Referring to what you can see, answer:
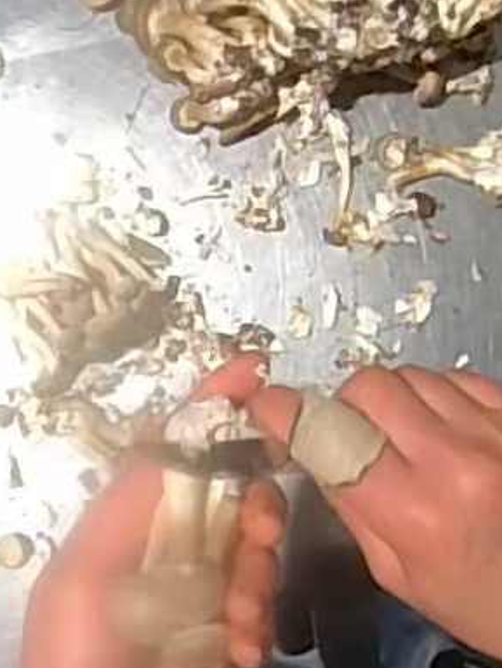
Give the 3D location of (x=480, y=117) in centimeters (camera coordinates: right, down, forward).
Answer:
(14.3, -13.5, 63.3)

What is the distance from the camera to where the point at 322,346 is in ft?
2.042

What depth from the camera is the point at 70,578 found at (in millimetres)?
328

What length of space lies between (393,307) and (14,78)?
0.278 metres

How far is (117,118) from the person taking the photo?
624 mm

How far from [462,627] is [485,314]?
0.319m

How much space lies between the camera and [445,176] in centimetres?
62.1

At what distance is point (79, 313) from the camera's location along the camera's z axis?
572 millimetres

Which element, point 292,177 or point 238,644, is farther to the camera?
point 292,177

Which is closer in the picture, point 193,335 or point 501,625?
point 501,625

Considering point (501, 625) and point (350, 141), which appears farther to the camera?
point (350, 141)

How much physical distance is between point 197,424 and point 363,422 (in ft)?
0.185

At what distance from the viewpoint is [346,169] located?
624mm

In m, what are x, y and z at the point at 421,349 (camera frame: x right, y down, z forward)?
(0.105, 0.010, 0.622)

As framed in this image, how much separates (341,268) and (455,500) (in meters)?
0.314

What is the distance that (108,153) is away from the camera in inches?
24.49

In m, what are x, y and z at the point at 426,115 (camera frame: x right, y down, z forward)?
(0.110, -0.137, 0.634)

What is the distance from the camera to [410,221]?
0.624 meters

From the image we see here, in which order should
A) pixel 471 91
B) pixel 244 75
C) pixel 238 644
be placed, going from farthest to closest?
1. pixel 471 91
2. pixel 244 75
3. pixel 238 644

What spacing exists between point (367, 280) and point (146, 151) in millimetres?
159

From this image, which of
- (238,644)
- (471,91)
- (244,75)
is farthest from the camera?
(471,91)

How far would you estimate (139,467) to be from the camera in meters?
0.338

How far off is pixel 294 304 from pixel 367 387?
10.80 inches
